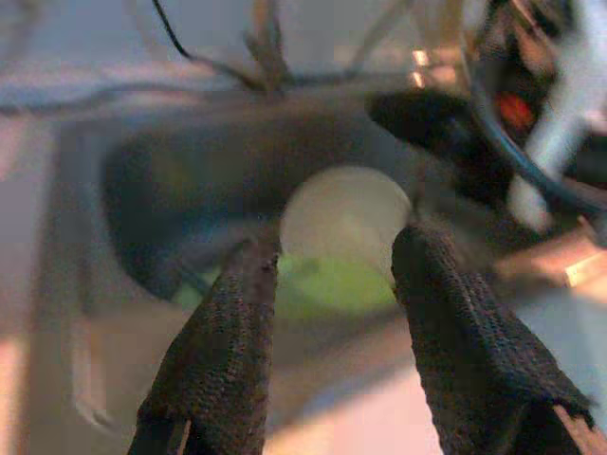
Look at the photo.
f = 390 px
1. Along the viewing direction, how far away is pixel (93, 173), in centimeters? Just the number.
32.7
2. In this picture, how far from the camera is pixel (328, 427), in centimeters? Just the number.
14.1
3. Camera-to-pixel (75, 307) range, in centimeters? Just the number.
18.7
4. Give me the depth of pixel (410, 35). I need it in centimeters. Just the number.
66.5
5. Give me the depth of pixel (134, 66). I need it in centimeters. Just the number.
49.1
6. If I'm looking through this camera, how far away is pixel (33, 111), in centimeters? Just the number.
44.4
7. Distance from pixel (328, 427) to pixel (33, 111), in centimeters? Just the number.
49.2
